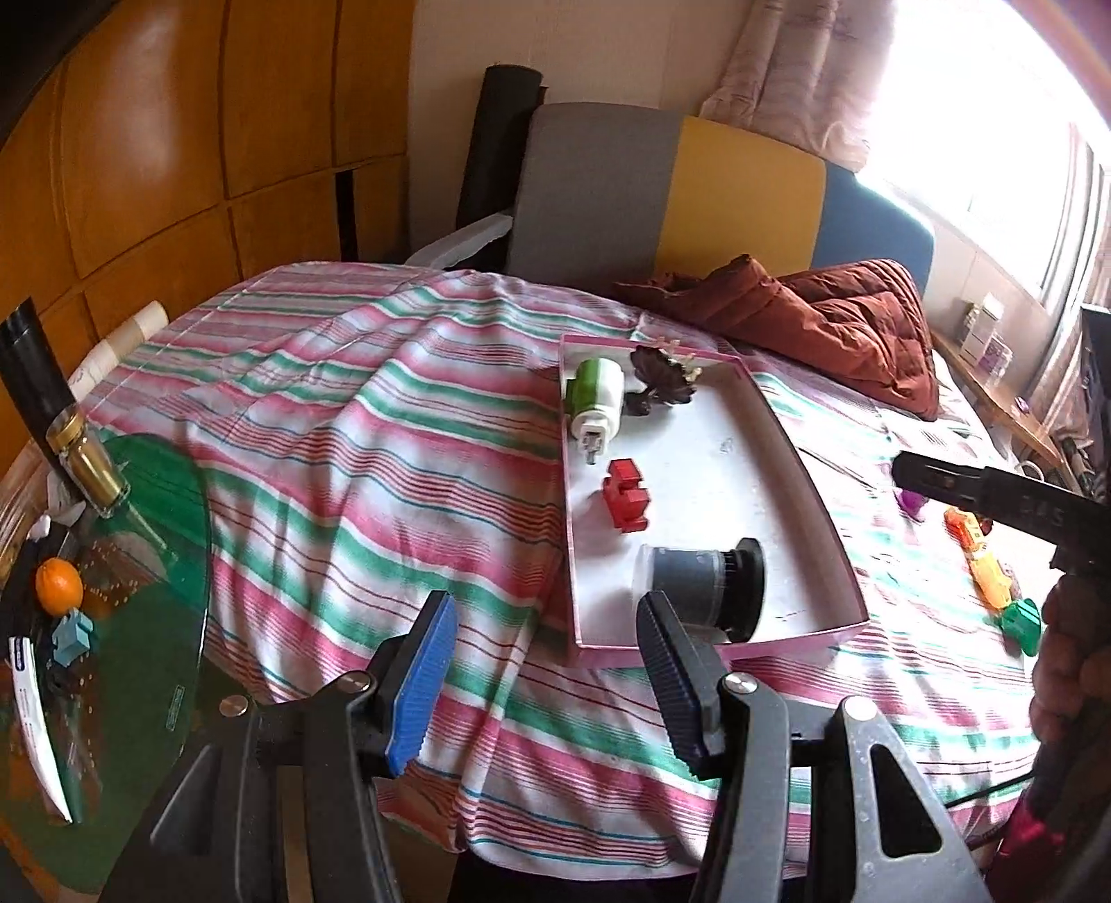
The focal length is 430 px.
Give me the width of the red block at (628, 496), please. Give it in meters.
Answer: about 0.027 m
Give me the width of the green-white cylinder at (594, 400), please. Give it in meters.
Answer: about 0.040 m
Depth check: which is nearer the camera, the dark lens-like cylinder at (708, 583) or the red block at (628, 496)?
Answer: the dark lens-like cylinder
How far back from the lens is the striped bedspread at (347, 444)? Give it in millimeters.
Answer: about 302 mm
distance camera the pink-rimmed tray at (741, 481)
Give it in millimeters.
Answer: about 312 mm
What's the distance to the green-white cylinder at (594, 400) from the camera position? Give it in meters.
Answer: about 0.290 m
